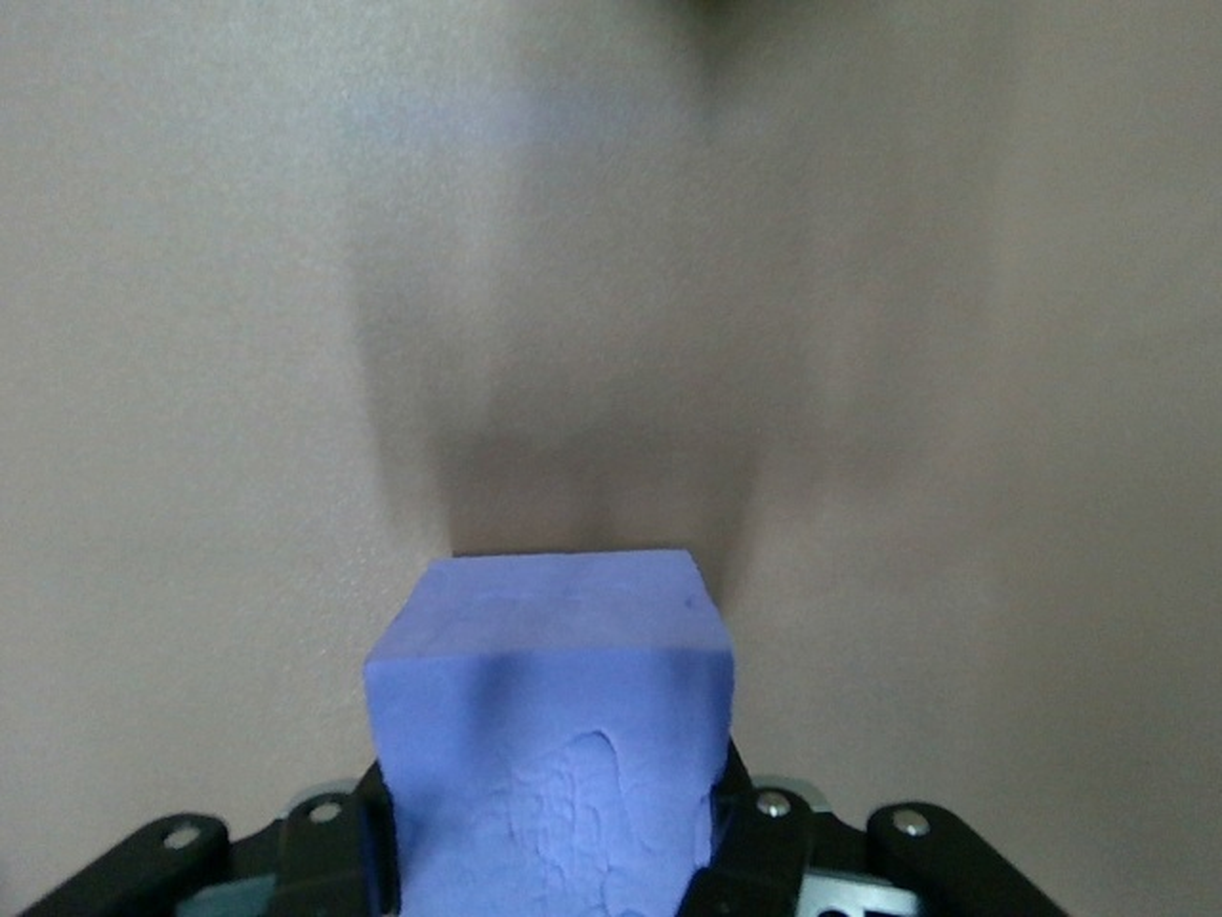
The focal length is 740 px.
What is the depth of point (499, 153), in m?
0.160
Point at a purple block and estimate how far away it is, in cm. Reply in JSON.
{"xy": [548, 692], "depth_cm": 11.1}
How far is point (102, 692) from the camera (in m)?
0.183
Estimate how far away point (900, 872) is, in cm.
9.9
